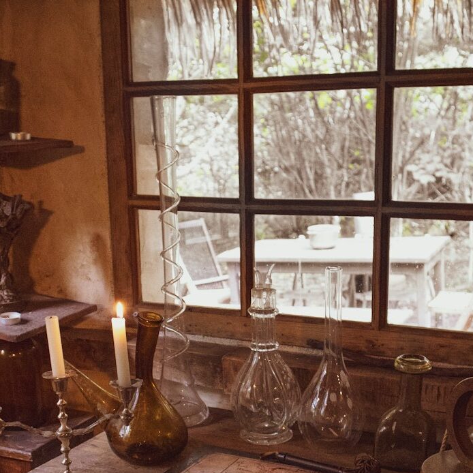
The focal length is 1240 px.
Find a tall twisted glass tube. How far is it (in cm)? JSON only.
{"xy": [172, 268], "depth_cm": 231.3}
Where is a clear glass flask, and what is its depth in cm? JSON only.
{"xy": [331, 384], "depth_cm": 203.5}
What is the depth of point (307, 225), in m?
2.306
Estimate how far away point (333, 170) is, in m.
2.280
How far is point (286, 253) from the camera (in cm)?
233.5
